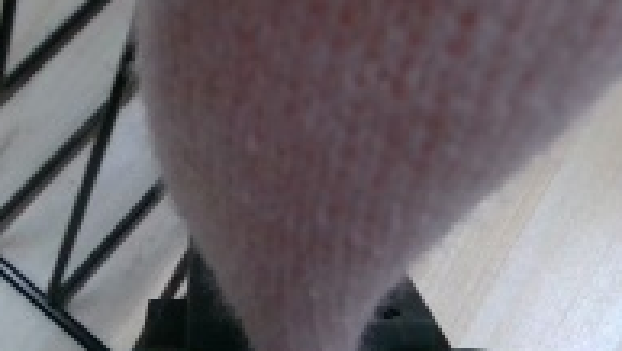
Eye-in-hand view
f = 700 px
Find the depth of point <294, 233>. (Unit: m) Roughly 0.068 m
Find the depth of point <439, 272>. (Unit: m) Roughly 0.234 m
Find the depth of point <333, 236>. (Unit: m) Roughly 0.067 m
